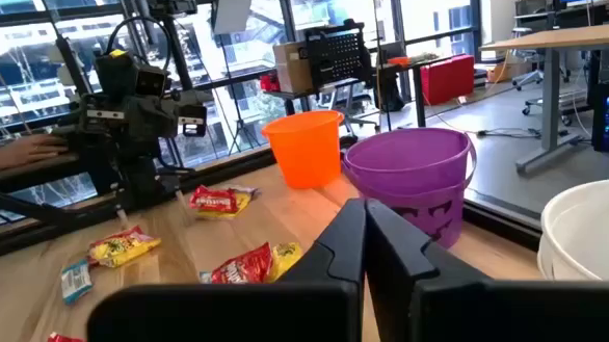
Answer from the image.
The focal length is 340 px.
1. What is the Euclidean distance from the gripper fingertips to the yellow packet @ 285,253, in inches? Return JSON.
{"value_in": 12.5}
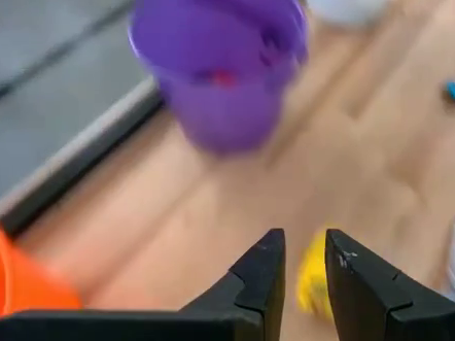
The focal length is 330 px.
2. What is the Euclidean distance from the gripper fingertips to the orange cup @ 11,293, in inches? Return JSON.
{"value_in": 7.2}
